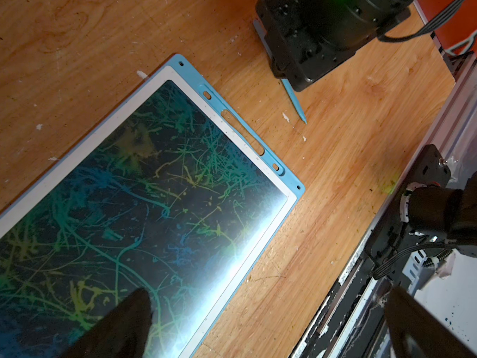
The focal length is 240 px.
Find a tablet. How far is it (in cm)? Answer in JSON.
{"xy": [160, 209], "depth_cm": 21.7}
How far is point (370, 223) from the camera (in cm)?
32.2
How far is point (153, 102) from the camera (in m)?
0.22
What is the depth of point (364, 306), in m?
0.32
